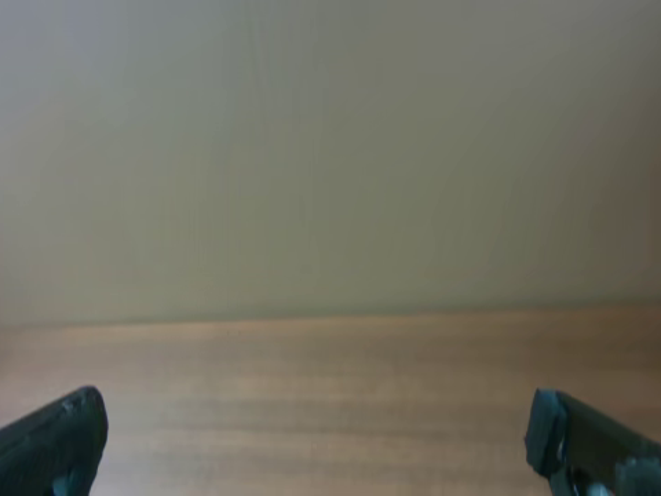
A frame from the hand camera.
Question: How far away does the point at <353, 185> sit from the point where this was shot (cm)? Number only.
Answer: 61.0

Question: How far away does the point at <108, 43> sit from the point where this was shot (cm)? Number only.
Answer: 58.0

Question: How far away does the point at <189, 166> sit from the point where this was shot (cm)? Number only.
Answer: 63.6

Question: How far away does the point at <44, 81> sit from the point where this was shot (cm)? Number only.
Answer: 61.6

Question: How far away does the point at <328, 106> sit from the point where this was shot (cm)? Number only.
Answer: 57.0

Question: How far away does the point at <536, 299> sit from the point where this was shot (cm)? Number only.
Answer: 64.0

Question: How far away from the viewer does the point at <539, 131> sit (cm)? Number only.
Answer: 54.4

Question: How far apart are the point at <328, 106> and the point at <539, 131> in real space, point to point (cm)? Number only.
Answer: 26.1

